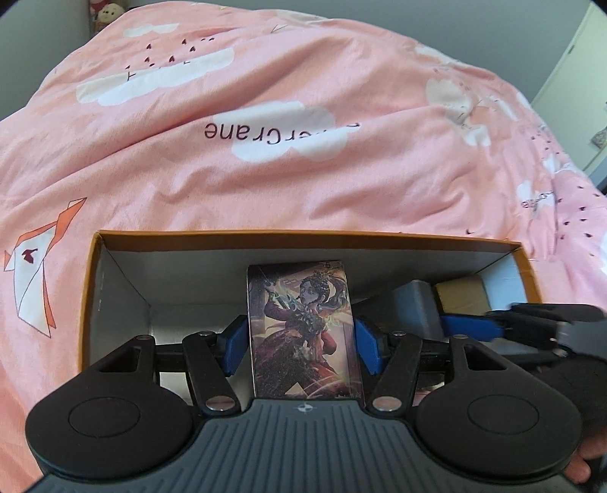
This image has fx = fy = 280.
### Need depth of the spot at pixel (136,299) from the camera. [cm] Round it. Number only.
16

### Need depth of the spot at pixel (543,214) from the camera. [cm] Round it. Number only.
39

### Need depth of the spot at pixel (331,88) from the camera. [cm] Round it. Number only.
30

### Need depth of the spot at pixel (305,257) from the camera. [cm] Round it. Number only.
15

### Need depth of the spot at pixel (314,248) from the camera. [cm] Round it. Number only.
14

